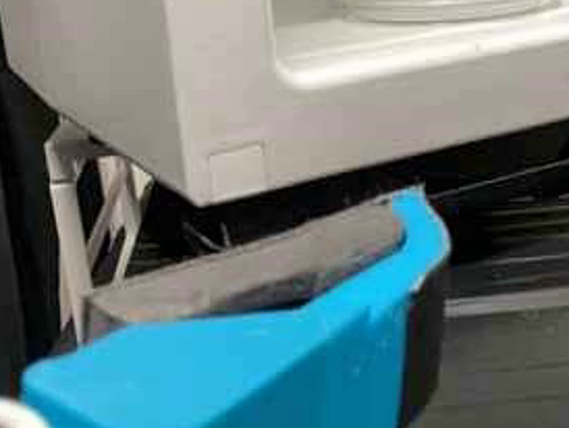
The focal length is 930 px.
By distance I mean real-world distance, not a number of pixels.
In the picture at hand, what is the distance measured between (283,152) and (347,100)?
2.9 cm

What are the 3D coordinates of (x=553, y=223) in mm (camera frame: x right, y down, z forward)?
(103, 3, 363)

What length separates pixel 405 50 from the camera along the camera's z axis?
336mm

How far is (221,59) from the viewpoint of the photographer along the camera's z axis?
294mm

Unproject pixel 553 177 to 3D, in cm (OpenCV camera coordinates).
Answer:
(10.0, -1.4, 34.9)

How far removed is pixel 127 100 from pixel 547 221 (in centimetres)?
16.7

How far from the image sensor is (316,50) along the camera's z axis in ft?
1.159

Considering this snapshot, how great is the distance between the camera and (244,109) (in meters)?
0.303

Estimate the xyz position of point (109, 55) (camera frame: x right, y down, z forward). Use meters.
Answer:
(-0.064, -0.058, 0.337)

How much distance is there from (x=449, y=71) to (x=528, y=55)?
35 millimetres

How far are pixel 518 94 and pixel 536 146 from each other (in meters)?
0.024

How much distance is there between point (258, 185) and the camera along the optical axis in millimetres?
313

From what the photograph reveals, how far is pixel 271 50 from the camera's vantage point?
0.985 ft

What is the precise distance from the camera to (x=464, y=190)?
1.106ft

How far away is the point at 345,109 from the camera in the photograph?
0.319m

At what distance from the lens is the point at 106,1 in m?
0.326
